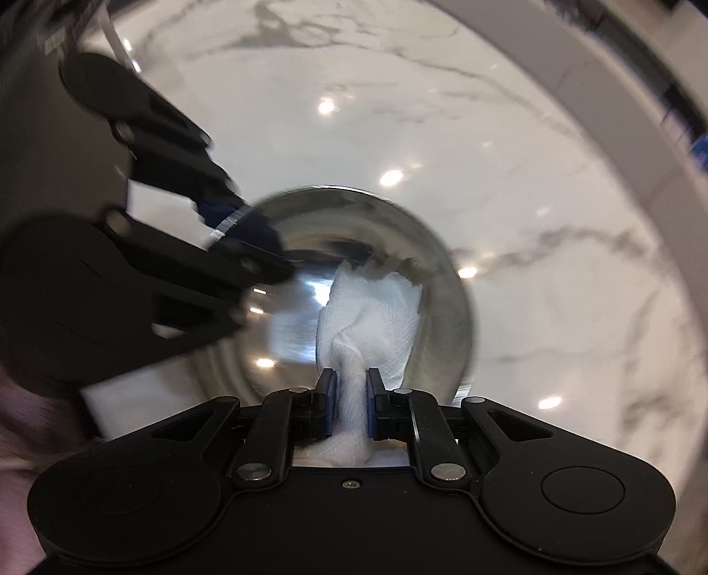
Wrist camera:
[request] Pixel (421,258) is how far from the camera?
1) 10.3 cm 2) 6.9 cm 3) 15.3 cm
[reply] 3)
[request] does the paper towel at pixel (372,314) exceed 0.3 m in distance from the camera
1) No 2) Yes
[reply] 1)
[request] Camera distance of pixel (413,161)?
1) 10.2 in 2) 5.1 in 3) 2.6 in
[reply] 1)
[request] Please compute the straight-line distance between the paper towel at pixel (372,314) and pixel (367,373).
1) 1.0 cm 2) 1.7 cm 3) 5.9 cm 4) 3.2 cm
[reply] 4)
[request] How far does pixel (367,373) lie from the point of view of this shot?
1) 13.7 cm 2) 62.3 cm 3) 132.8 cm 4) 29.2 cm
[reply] 1)
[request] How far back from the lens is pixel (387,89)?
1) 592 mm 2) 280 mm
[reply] 2)
